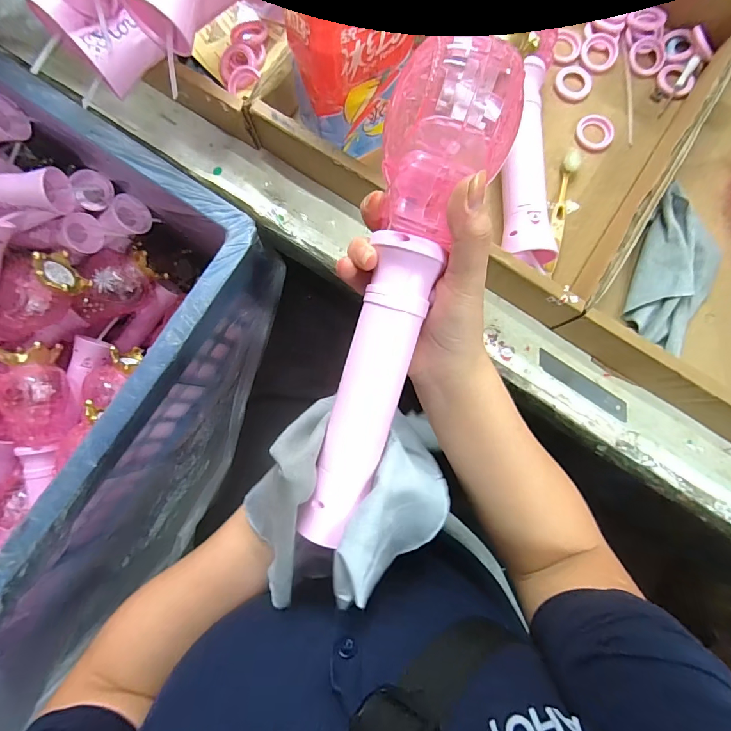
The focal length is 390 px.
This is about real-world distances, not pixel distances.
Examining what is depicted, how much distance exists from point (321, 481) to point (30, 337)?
1.782ft

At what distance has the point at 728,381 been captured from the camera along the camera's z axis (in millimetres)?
367

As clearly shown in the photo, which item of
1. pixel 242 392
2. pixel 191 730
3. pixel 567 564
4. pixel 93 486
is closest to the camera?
pixel 191 730

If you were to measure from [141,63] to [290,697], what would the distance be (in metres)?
0.470

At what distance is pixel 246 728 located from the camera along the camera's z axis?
0.649ft

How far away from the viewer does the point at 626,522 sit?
2.606ft

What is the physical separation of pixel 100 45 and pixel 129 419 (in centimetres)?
30.5

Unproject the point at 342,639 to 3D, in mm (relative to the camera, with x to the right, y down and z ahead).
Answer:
(-14, 163, 229)

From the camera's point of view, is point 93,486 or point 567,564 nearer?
point 567,564

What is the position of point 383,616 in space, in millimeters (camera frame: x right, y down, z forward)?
(11, 163, 251)

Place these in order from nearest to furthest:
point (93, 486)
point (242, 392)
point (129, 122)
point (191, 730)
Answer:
point (191, 730), point (93, 486), point (129, 122), point (242, 392)

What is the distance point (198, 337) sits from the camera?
1.220 ft

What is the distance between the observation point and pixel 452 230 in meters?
0.195

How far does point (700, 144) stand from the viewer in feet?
1.339

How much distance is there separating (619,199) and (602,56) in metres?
0.161

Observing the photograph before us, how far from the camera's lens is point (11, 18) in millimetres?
347

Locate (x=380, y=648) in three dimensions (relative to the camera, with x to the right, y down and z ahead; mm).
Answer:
(9, 167, 229)

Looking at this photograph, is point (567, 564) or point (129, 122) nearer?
point (567, 564)

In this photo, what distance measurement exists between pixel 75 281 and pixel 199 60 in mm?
320

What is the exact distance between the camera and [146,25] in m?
0.305

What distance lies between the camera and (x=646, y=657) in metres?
0.204

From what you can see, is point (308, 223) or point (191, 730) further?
point (308, 223)

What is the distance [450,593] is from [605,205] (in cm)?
39.2
